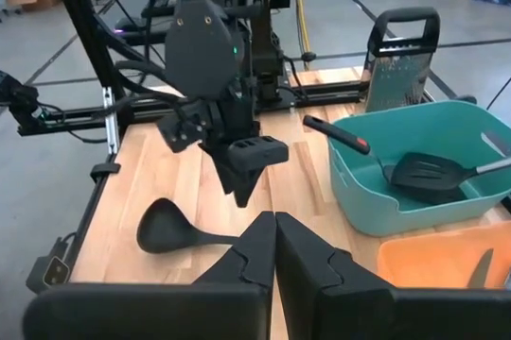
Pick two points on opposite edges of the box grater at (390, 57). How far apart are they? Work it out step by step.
Real span ~ 11.8 cm
Opposite edges: (368, 53), (429, 65)
Span in pixels = sqrt((429 - 368)**2 + (65 - 53)**2) = 62 px
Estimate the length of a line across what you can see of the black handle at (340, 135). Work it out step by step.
Real span ~ 11.7 cm
Opposite edges: (304, 117), (369, 150)
Span in pixels = sqrt((369 - 304)**2 + (150 - 117)**2) = 73 px
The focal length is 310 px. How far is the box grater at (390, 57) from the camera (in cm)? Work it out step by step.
Depth = focal length * real span / span in pixels = 310 * 11.8 / 62 = 59.0 cm
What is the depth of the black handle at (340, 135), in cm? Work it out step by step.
Depth = focal length * real span / span in pixels = 310 * 11.7 / 73 = 49.7 cm
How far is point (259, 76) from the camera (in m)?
0.714
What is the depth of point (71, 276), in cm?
48.7
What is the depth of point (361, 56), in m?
2.877
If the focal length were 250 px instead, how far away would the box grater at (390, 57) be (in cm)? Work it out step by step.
Depth = focal length * real span / span in pixels = 250 * 11.8 / 62 = 47.6 cm
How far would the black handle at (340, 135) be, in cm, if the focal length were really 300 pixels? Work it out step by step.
Depth = focal length * real span / span in pixels = 300 * 11.7 / 73 = 48.1 cm
